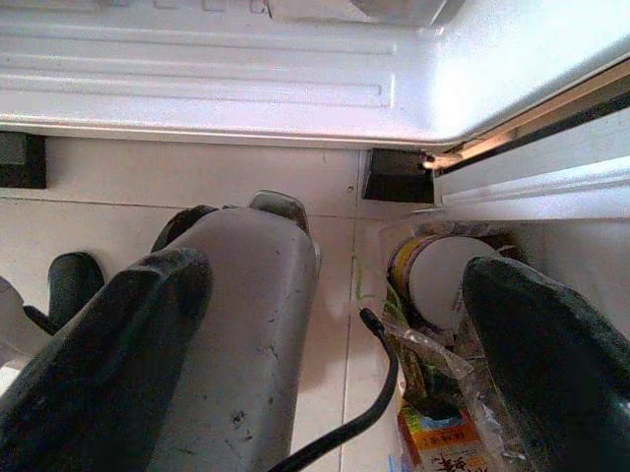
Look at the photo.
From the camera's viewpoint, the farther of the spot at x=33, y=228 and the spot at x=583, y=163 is the spot at x=33, y=228.
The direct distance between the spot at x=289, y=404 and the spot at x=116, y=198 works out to 52.8 cm.
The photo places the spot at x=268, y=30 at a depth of 39.2 cm.
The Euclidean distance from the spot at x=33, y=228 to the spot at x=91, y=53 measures 29.9 cm.
